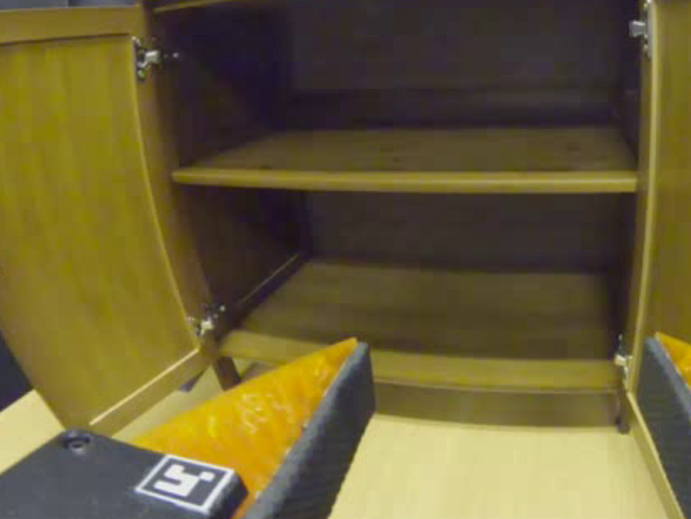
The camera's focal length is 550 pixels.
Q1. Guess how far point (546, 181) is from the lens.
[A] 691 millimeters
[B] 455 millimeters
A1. B

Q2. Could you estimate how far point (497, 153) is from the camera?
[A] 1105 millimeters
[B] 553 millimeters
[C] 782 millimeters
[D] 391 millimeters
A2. B

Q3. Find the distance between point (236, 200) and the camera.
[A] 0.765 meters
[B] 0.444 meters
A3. A

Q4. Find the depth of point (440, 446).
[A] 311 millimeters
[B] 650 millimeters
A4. B

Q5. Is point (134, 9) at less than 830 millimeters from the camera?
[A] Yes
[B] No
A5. A

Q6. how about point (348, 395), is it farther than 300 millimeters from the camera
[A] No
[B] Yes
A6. A

